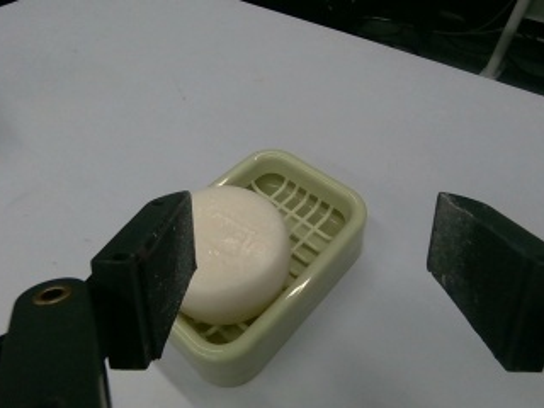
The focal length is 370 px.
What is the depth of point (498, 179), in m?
0.257
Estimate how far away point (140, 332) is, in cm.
7.0
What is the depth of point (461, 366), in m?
0.182
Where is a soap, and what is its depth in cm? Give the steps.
Pixel: (240, 250)
Edge pixels: (231, 325), (243, 189)
Apparent span = √((243 - 231)² + (325 - 189)²) = 137 px
Physical span ≈ 6.5 cm
Distance from the camera = focal length · physical span / apparent span = 370 · 6.5 / 137 = 17.6 cm
